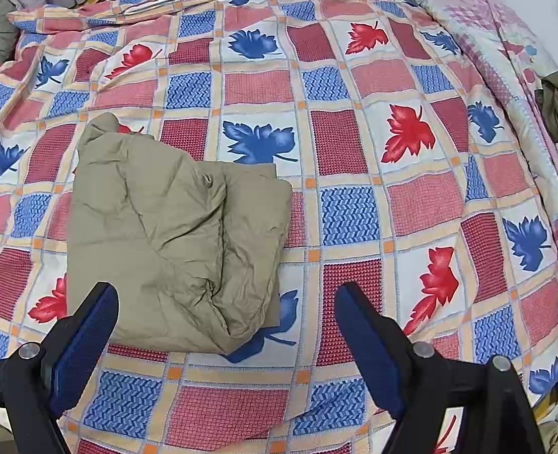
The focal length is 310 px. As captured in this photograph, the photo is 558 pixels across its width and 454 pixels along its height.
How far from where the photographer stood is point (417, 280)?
44.8 centimetres

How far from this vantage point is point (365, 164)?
0.547m

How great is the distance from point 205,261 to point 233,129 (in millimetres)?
312

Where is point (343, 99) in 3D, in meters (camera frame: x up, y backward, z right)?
(0.260, -0.603, 0.143)

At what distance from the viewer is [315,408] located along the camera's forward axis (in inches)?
14.41

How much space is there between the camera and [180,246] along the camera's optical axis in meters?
0.356

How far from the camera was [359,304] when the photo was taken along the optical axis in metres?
0.102

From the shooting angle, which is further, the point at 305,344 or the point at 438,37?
the point at 438,37

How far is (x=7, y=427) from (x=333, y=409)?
52.2 cm

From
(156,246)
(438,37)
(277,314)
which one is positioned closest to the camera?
(156,246)

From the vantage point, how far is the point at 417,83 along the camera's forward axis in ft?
1.992

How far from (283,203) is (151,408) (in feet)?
1.089

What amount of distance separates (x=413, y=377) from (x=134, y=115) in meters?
0.649

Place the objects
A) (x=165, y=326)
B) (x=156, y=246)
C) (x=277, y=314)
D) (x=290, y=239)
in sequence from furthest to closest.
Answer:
(x=290, y=239)
(x=277, y=314)
(x=156, y=246)
(x=165, y=326)

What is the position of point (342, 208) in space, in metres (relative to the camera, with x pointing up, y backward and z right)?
(0.029, -0.502, 0.104)

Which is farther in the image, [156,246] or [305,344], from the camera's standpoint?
[305,344]

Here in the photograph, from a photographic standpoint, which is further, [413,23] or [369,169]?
[413,23]

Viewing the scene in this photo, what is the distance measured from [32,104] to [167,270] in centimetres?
62.9

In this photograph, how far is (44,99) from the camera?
21.75 inches

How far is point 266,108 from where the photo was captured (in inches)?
23.29

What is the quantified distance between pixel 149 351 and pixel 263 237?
0.757 ft

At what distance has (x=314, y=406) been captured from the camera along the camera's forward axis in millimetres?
361

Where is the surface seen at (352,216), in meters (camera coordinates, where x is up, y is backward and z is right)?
(0.015, -0.495, 0.120)
